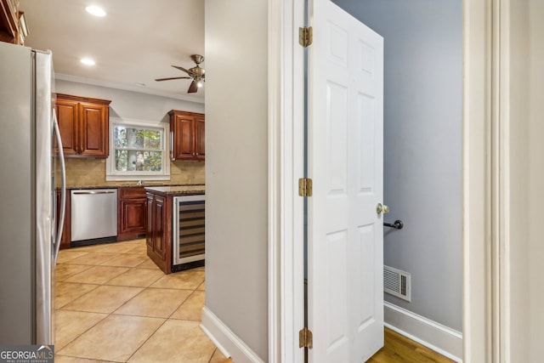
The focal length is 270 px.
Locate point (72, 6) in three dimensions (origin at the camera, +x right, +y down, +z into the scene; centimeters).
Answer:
(-192, -168, 262)

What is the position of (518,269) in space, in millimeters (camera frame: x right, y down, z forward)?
(500, 179, 553)

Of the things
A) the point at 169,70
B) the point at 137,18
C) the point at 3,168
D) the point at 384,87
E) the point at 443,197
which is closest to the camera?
the point at 3,168

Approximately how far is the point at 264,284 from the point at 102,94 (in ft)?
16.5

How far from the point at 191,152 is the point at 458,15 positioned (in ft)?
15.6

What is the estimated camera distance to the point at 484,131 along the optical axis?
1.92ft

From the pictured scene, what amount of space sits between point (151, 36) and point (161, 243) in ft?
8.03

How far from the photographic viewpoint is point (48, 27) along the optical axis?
3.02 m

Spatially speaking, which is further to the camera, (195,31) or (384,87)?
(195,31)

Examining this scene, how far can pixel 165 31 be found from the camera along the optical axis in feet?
10.2

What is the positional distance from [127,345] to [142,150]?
4201 mm

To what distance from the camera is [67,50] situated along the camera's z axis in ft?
11.8

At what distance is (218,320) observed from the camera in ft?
6.02

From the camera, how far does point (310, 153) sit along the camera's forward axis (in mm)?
1322

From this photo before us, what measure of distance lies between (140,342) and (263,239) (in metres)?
1.24

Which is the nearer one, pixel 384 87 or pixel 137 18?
pixel 384 87

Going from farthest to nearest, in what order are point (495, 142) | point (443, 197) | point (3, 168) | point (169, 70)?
point (169, 70), point (443, 197), point (3, 168), point (495, 142)

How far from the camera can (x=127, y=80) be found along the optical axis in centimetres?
474

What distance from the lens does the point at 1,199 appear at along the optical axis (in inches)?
46.3

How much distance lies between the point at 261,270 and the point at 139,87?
4884 millimetres

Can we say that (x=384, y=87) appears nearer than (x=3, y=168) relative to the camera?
No

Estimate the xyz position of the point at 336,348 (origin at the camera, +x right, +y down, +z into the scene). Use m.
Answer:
(0.34, 0.88, 1.44)

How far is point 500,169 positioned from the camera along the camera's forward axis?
0.57 meters
